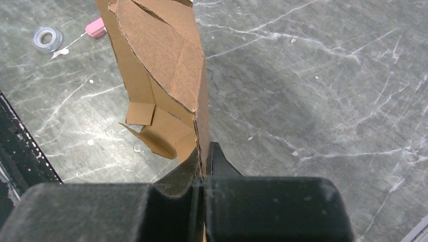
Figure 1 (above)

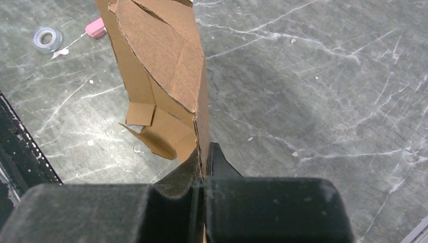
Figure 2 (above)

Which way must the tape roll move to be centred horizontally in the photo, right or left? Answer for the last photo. right
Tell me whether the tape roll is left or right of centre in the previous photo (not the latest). left
